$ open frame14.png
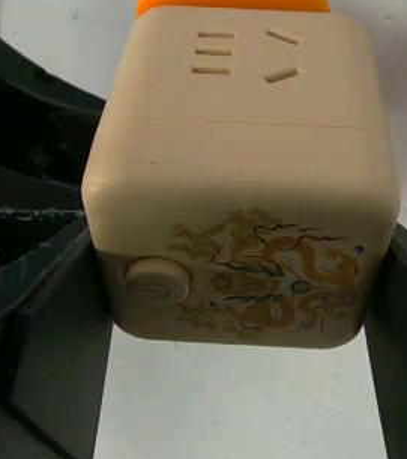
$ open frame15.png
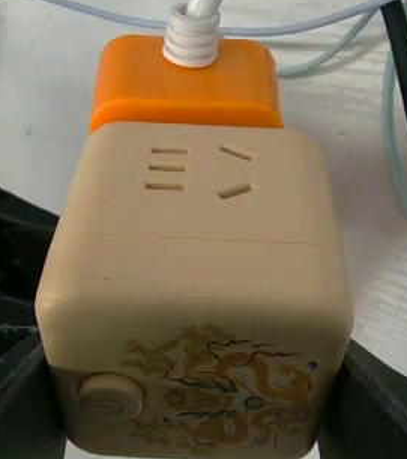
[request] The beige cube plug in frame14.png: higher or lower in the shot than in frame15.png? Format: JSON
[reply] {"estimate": "higher"}
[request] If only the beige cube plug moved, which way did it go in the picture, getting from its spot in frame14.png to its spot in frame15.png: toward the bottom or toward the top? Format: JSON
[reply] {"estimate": "toward the bottom"}
